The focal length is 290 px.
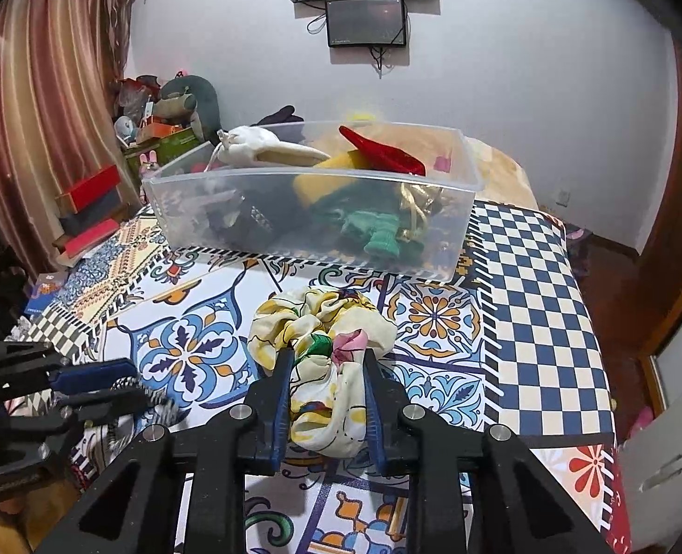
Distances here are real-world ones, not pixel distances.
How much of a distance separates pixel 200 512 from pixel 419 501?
0.047 m

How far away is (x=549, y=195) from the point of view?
135.2 centimetres

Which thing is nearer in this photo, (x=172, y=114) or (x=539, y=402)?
(x=539, y=402)

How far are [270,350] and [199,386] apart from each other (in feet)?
0.182

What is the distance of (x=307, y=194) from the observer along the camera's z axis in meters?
0.170

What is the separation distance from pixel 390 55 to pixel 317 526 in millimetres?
1659

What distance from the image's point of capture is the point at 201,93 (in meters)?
1.345

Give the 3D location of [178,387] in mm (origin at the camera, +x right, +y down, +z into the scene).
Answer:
(-91, 62, 136)

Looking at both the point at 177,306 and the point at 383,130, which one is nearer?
the point at 177,306

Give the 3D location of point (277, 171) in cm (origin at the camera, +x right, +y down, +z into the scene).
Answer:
(-3.8, -6.5, 16.4)

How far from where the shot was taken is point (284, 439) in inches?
2.84

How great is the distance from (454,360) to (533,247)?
15.0 cm

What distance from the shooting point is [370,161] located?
0.192 metres

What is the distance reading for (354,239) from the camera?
0.610 ft

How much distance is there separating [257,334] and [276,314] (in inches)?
0.51

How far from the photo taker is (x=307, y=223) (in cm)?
18.7

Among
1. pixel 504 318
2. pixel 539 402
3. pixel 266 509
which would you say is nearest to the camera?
pixel 266 509

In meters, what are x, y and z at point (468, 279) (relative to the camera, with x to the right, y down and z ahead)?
(0.090, 0.001, 0.191)

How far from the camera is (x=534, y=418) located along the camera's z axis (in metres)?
0.111

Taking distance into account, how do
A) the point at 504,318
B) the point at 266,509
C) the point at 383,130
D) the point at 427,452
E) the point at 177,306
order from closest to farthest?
the point at 427,452 → the point at 266,509 → the point at 504,318 → the point at 177,306 → the point at 383,130

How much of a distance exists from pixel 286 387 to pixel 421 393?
76mm

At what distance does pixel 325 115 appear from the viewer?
4.746 feet

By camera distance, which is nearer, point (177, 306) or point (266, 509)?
point (266, 509)
